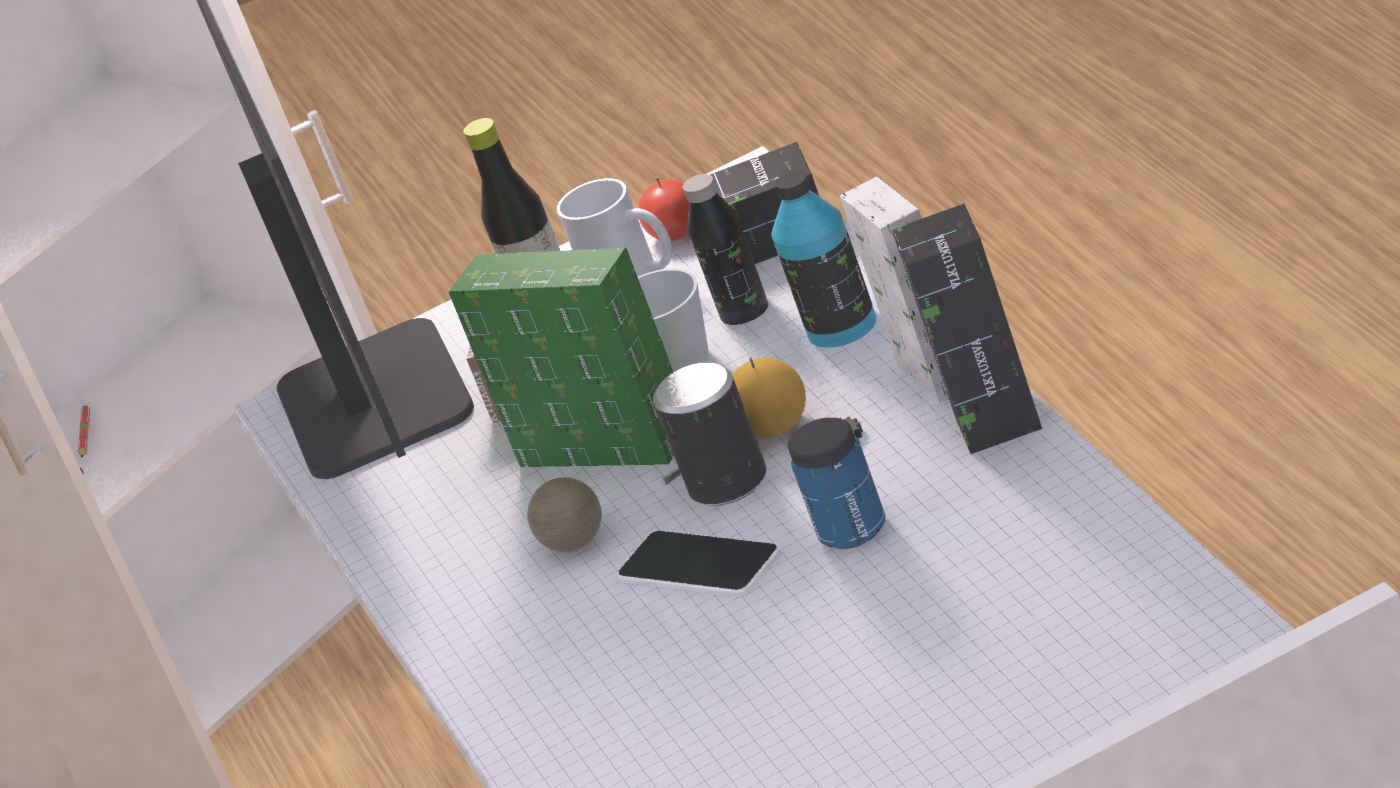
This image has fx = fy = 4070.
Determine the distance from the phone located at (699, 563) to the bottle located at (820, 265).
0.35 meters
Determine the distance from the surface at (1191, 775) to the surface at (33, 306).
2.14 meters
Determine the distance from the can located at (710, 434) to the ball located at (564, 514).
0.15 meters
Determine the distance from the surface at (784, 170) to the surface at (9, 329).
0.80 meters
Determine the distance from the surface at (1066, 717) to the surface at (741, 222).
0.87 meters
How far back from the lens is the surface at (1066, 717)?
3.22 meters
